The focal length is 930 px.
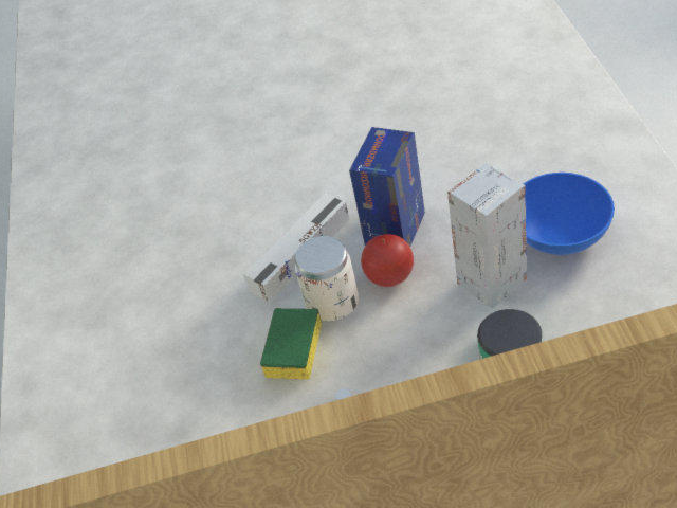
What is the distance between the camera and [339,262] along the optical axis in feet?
4.137

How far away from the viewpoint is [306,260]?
1273 millimetres

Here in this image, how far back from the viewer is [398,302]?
1334 millimetres

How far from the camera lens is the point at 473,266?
1.267 meters

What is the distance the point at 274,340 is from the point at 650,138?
68.9cm

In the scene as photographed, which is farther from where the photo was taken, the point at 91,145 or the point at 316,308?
the point at 91,145

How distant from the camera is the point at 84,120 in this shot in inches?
69.10

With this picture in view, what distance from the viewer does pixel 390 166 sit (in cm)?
128.4

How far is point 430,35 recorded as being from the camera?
1.761 metres

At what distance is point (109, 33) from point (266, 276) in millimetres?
857

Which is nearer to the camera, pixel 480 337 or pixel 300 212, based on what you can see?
pixel 480 337

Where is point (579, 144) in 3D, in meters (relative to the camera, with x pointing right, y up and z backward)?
(0.389, 0.177, -1.493)

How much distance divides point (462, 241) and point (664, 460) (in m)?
0.617

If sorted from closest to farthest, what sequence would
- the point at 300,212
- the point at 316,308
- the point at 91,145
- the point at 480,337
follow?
the point at 480,337 < the point at 316,308 < the point at 300,212 < the point at 91,145

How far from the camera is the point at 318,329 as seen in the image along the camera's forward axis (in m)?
1.313

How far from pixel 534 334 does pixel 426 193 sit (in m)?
0.351

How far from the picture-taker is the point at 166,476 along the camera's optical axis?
1.765 feet

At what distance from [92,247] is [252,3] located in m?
0.697

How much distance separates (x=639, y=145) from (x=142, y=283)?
0.813 meters

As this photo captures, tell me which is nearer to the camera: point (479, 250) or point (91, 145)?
point (479, 250)

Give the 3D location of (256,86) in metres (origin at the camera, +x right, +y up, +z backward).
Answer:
(-0.153, 0.314, -1.740)

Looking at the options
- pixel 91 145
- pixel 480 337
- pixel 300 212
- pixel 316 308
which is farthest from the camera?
pixel 91 145

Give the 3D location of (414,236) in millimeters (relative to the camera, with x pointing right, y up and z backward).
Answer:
(115, 27, -1410)
